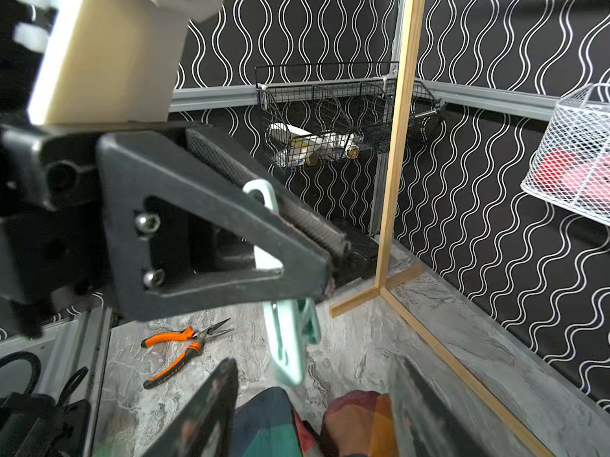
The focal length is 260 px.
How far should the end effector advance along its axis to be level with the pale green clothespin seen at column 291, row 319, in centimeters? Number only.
1.3
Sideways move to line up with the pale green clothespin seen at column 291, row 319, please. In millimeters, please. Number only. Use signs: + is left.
11
